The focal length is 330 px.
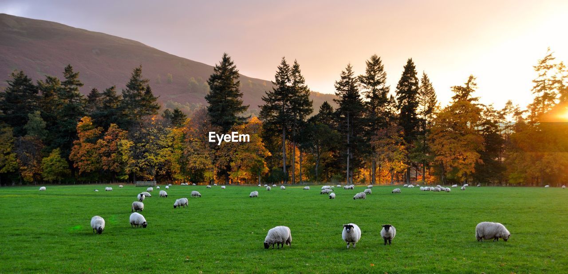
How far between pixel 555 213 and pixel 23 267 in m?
31.0

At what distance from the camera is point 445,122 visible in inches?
2643

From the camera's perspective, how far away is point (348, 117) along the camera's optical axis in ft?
246

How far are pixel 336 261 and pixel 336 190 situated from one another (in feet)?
128

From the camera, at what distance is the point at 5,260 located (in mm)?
13461

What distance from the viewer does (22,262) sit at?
43.2 ft

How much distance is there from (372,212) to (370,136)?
171ft

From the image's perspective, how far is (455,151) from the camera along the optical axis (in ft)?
216

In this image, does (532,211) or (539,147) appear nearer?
(532,211)

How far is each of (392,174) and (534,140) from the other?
28.1 metres

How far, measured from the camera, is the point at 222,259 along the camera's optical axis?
1306 cm

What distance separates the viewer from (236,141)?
246 feet

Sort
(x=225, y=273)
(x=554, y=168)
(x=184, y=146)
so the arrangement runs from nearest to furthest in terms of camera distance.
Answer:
(x=225, y=273) → (x=554, y=168) → (x=184, y=146)

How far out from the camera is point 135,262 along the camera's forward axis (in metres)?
12.8

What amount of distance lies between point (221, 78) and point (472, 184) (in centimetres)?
6100

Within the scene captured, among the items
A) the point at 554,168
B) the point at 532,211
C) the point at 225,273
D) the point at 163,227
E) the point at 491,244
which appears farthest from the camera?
the point at 554,168

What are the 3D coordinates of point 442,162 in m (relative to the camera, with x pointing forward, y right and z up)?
(68.25, 32.73, -5.31)

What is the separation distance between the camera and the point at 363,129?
76.4m

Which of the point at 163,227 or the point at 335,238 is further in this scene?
the point at 163,227

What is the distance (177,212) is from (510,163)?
69.0 m

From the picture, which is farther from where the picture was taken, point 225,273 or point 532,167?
point 532,167

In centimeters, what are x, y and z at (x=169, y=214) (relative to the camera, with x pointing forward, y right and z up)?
(2525, -872, -593)

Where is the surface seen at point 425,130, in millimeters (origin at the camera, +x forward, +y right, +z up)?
(71812, 30678, 1445)
